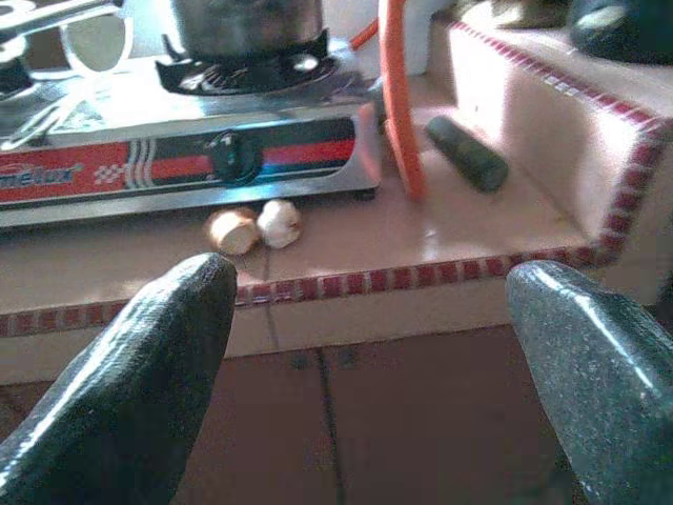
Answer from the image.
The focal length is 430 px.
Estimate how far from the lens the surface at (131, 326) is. Roughly 6.6 cm
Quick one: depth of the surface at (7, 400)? Roughly 37.1 cm
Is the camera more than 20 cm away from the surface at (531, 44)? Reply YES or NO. YES
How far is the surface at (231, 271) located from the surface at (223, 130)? Roughly 30.7 cm
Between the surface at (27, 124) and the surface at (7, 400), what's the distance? Roughly 25.8 cm
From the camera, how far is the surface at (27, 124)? Roughly 40.9 cm
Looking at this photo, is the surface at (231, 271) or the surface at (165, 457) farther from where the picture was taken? The surface at (231, 271)
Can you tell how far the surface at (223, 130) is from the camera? Roughly 37.6 cm
